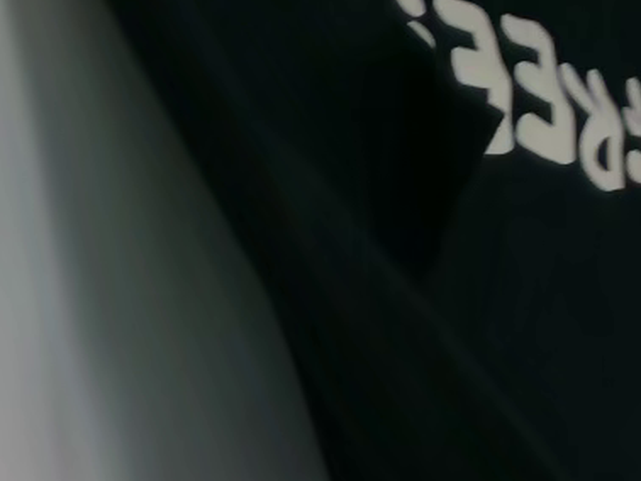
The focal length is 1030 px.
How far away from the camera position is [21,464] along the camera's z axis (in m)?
0.189

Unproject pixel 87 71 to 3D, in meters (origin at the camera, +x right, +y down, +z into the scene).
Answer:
(-0.050, -0.036, 0.222)

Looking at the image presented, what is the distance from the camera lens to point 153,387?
0.214m

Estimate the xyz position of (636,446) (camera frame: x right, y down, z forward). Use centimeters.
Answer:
(10.4, 6.8, 34.3)

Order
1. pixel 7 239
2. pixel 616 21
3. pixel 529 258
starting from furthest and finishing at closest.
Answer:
pixel 616 21 → pixel 529 258 → pixel 7 239

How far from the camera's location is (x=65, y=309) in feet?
0.668

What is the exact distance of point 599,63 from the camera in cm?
39.5

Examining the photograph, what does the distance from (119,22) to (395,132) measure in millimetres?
91

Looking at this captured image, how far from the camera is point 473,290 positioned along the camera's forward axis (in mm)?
297

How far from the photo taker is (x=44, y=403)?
0.642 feet

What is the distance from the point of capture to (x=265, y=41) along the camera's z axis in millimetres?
260

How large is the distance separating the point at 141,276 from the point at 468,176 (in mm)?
124

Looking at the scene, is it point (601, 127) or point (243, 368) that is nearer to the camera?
point (243, 368)

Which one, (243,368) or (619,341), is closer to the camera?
(243,368)

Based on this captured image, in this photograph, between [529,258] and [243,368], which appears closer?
[243,368]

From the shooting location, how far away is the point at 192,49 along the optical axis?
23.2 cm

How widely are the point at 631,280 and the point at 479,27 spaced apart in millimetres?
108

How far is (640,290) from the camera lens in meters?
0.373

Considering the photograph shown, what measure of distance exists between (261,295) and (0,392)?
0.070 metres

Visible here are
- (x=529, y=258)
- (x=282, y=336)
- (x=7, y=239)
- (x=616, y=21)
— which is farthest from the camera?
(x=616, y=21)

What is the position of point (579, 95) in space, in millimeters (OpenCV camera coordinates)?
(94, -53, 375)

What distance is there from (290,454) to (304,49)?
104mm
